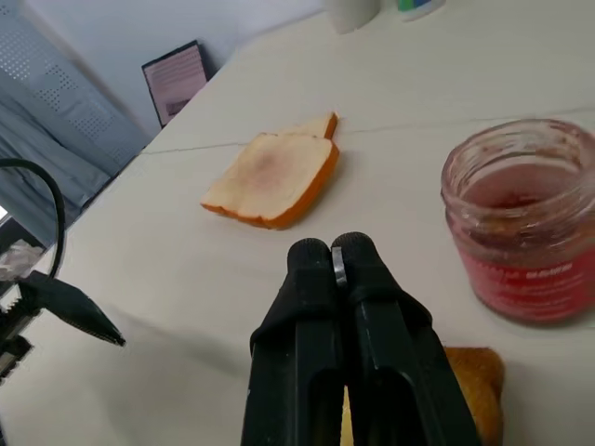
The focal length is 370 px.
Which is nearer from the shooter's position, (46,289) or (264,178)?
(46,289)

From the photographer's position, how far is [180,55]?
3.262ft

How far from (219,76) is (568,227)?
0.745 meters

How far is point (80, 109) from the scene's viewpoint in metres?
1.345

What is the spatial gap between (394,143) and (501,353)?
19.5 centimetres

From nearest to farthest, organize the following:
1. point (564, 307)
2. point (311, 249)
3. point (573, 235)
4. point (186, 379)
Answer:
point (311, 249)
point (573, 235)
point (564, 307)
point (186, 379)

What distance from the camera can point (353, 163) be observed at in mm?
326

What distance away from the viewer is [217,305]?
29.3 centimetres

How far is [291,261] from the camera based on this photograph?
0.087 metres

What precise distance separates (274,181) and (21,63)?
134.8cm

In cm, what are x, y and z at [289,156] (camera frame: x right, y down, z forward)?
(-0.3, -6.3, 34.4)

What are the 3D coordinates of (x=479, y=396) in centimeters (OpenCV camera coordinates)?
(7.4, 6.8, 14.5)

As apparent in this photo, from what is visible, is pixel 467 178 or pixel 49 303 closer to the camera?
pixel 467 178

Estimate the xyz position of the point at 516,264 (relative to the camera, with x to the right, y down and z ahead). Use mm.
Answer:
(85, 15, 138)

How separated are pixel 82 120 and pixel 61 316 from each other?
4.633 ft

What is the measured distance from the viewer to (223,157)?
1.574ft

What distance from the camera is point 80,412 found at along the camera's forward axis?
11.54 inches

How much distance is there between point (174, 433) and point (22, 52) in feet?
4.791

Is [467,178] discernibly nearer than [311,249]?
No

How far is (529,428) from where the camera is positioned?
0.481ft

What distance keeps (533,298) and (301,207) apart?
18.4 cm

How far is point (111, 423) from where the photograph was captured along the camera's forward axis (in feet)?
0.878

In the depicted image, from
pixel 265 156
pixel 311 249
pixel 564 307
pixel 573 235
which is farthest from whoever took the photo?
pixel 265 156
